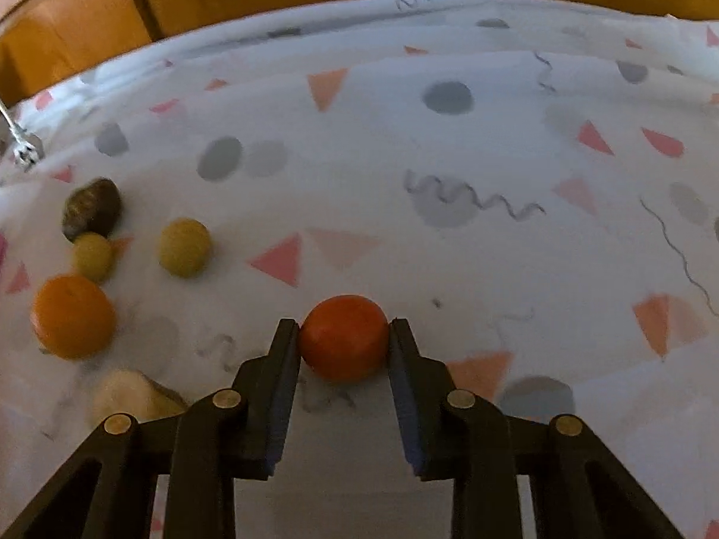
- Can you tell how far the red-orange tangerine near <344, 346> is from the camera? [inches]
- Approximately 4.1 inches
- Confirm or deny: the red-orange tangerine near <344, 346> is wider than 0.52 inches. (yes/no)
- Yes
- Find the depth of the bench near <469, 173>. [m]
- Approximately 0.169 metres
